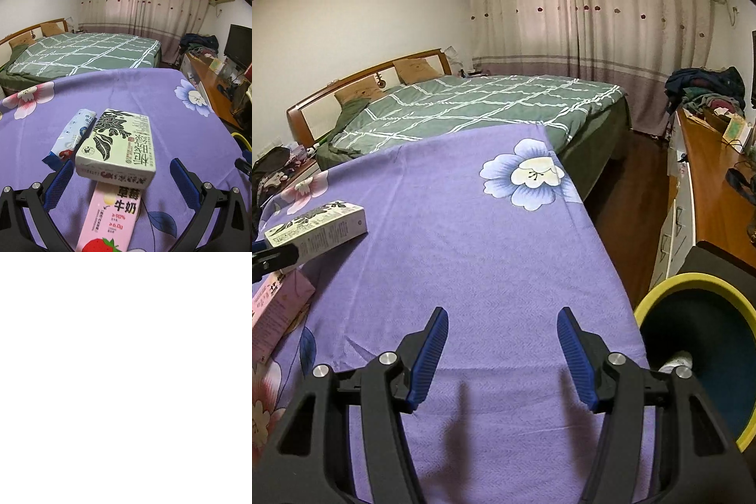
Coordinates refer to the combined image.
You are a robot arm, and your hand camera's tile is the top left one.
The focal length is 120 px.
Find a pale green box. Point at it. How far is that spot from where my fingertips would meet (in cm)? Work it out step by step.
Where the fingertips would meet: at (119, 158), depth ≈ 13.1 cm
Pale green box: at (121, 143), depth ≈ 11.8 cm
Forward = object depth - fingertip depth = 11.8 - 13.1 = -1.3 cm
Right of the fingertips ≈ 0.2 cm
Down from the fingertips ≈ -1.9 cm
Total distance = √(forward² + right² + down²) = √((-1.3)² + 0.2² + (-1.9)²) = 2.3 cm
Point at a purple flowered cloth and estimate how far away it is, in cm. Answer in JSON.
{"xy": [179, 135], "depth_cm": 20.4}
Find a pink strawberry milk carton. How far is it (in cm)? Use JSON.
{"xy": [109, 219], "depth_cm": 9.0}
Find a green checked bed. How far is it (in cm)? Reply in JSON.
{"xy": [86, 52], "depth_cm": 91.0}
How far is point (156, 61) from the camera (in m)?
1.022
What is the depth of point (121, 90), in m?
0.266
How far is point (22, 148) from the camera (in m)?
0.162
